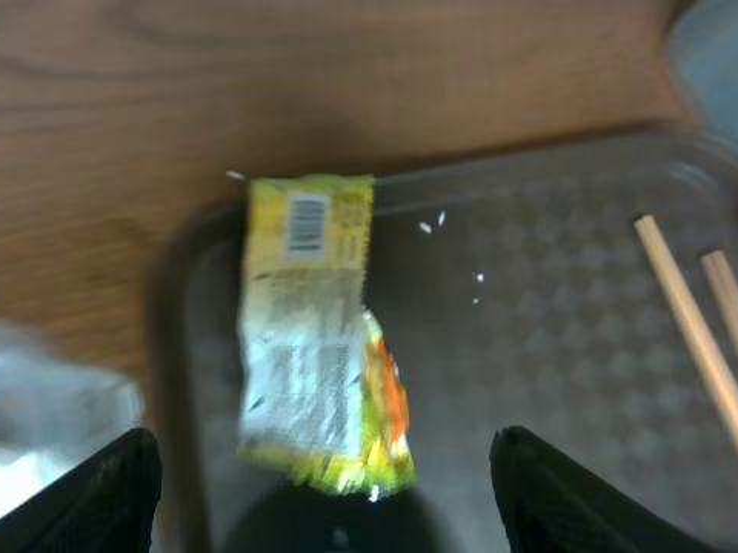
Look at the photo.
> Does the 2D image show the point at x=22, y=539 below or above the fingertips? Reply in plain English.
In the 2D image, the point at x=22, y=539 is below the fingertips.
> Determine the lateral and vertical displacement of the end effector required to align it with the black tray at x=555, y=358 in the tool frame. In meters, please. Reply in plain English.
It's 0.106 metres to the right and 0.063 metres down.
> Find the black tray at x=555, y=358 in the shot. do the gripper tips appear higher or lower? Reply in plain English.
In the shot, the gripper tips appear lower than the black tray at x=555, y=358.
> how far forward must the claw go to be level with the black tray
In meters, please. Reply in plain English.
I'd say 0.119 metres.
